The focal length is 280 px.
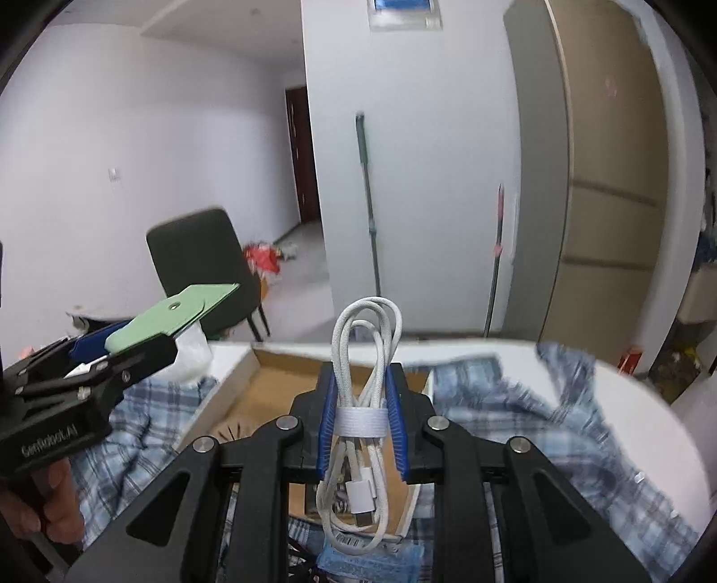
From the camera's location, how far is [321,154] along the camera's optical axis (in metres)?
1.139

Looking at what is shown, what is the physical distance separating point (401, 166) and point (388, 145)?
110mm

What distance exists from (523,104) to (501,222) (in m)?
0.577

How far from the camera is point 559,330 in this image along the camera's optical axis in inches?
32.13

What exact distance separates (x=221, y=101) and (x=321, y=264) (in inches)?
79.36

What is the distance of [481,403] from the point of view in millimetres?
278

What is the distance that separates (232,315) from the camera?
110.2 cm

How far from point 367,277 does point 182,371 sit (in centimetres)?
113.5

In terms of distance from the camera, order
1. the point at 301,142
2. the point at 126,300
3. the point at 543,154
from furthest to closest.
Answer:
the point at 301,142, the point at 126,300, the point at 543,154

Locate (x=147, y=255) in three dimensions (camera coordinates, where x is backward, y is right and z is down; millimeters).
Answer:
(-1480, -1443, -301)

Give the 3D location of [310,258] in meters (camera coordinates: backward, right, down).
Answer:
(-2.872, -0.494, -0.439)

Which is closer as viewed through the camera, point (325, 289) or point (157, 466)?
point (157, 466)

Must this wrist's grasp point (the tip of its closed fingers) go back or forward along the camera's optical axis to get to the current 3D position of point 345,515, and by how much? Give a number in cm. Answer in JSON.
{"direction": "forward", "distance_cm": 5.4}

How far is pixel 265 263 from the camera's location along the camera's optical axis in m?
2.332

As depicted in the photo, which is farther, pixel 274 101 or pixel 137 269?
pixel 274 101

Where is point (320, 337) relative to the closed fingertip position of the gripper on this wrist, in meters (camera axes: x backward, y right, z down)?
(-1.554, -0.226, 0.200)

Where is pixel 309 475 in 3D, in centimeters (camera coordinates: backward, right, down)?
(-6.5, -1.3, 4.9)

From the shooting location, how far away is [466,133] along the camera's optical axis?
970 mm

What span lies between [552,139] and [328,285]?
1.946m

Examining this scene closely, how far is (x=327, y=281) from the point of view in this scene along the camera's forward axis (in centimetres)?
236.7

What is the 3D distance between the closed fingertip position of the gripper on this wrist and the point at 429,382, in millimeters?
177

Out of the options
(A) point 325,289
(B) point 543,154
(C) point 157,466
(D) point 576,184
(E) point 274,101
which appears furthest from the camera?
(E) point 274,101

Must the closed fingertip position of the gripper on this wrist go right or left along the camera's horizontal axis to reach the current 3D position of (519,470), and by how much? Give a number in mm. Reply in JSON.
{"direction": "right", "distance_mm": 41}

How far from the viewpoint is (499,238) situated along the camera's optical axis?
2.881 ft

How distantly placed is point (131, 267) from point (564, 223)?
88.05 inches

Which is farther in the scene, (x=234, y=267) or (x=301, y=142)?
(x=301, y=142)

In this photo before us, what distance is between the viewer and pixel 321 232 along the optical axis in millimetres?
3659
